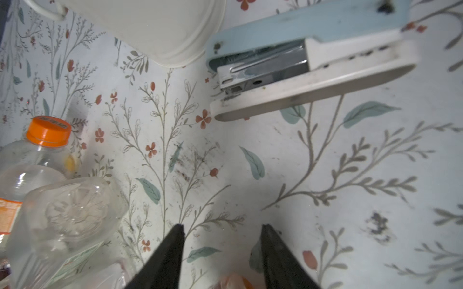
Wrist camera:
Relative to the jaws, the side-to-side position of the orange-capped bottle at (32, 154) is 19.5 cm to the left.
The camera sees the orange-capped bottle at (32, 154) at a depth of 16.8 cm.
